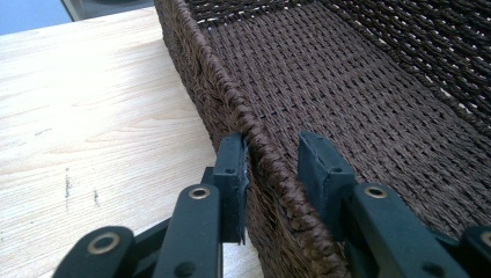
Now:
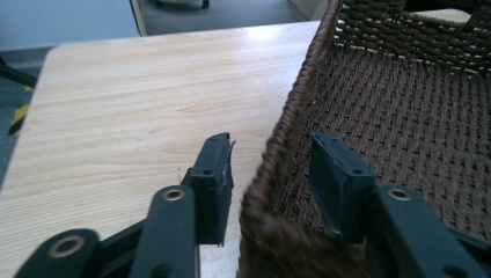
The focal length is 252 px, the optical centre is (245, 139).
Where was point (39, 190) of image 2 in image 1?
out of view
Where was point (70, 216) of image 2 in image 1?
out of view
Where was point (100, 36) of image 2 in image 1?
hidden
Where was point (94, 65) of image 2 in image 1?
out of view
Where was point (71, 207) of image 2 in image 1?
out of view
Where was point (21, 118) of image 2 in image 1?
out of view
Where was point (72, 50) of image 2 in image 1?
out of view
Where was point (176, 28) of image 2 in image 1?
hidden
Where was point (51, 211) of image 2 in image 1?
out of view
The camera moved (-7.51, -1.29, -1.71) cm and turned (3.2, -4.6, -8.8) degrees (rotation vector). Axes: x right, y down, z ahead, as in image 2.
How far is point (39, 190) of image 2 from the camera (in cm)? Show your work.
Same point in image 1: out of view, so can't triangulate
Depth ≈ 22.1 cm
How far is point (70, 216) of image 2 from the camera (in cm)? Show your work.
Same point in image 1: out of view, so can't triangulate
Depth ≈ 20.8 cm
